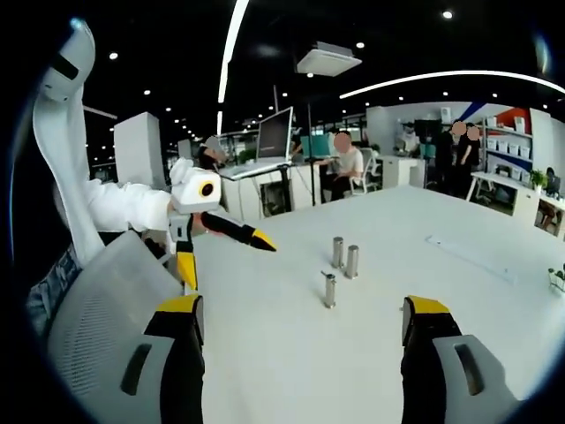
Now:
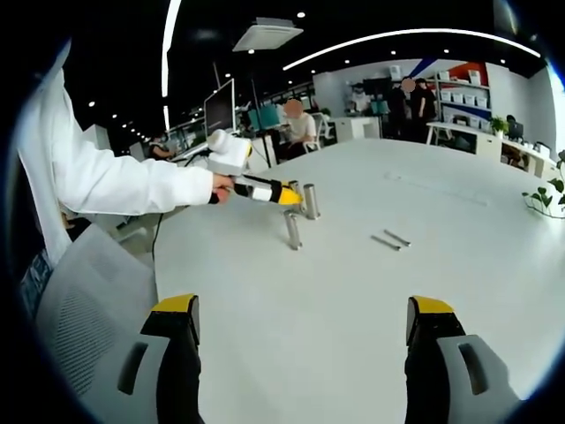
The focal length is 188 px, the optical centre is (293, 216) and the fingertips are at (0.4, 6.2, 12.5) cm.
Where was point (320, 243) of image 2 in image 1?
[353, 307]
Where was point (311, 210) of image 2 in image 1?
[350, 269]
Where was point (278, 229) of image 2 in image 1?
[316, 282]
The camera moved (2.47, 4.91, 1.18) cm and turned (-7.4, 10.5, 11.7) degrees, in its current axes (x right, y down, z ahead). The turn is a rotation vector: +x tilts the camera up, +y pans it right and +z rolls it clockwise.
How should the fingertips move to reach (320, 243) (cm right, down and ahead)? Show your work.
Same point in image 1: (353, 307)
Lens distortion: too large to triangulate
Estimated depth ≈ 28.2 cm
Right of the camera ≈ 4.2 cm
Down from the camera ≈ 4.1 cm
Offset = (right, down, depth) − fingertips = (4.2, 4.1, 28.2) − (0.4, 6.2, 12.5) = (3.8, -2.1, 15.7) cm
Would closing now pinch that exact spot? no
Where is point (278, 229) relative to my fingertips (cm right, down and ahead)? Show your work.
Same point in image 1: (316, 282)
Lens distortion: too large to triangulate
Estimated depth ≈ 33.9 cm
Right of the camera = (x − centre x) × depth ÷ focal length = (278 − 293) × 33.9 ÷ 188 = -2.7 cm
Down from the camera = (y − centre y) × depth ÷ focal length = (229 − 216) × 33.9 ÷ 188 = 2.3 cm
Offset = (right, down, depth) − fingertips = (-2.7, 2.3, 33.9) − (0.4, 6.2, 12.5) = (-3.1, -3.9, 21.4) cm
Would closing now pinch that exact spot? no
